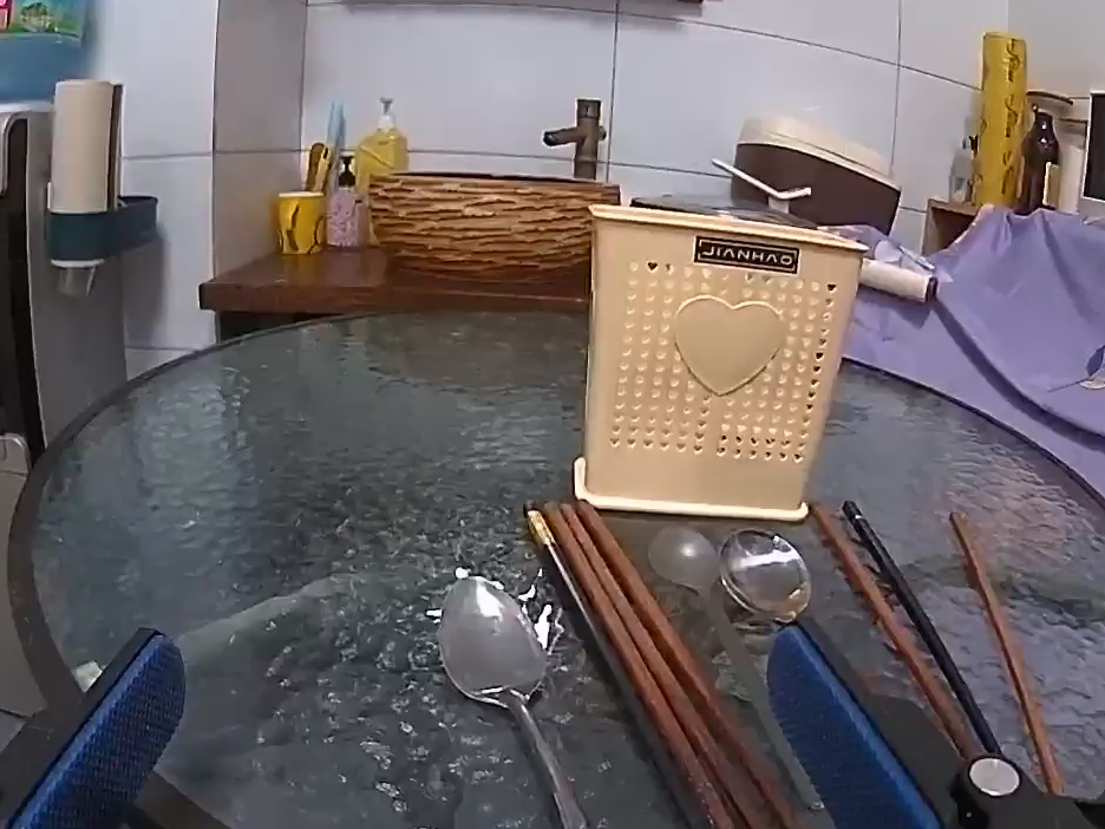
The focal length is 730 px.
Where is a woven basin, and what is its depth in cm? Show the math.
Location: (451, 224)
Opposite edges: (492, 276), (495, 177)
Size in pixels = sqrt((495 - 492)^2 + (276 - 177)^2) = 99 px
Real size ≈ 13.5 cm
Depth = focal length * real size / size in pixels = 730 * 13.5 / 99 = 99.5 cm
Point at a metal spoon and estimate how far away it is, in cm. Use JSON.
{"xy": [490, 651], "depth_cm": 24.7}
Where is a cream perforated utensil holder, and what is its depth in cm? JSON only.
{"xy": [719, 321], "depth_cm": 34.0}
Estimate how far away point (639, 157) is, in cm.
128.9
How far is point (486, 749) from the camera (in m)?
0.222
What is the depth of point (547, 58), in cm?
123.5
